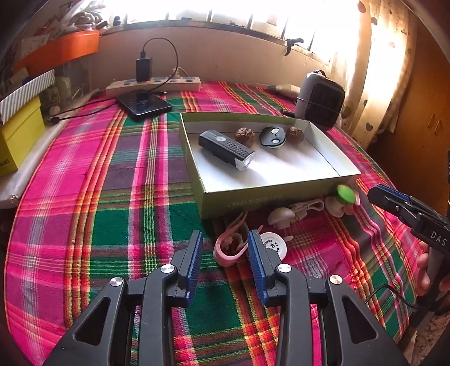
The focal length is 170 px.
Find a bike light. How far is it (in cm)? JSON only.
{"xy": [226, 149], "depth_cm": 19.2}
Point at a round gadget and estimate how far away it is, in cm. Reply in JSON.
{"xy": [272, 136], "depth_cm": 24.7}
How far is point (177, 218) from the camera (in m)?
0.150
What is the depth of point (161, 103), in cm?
28.7
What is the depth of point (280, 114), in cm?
37.4
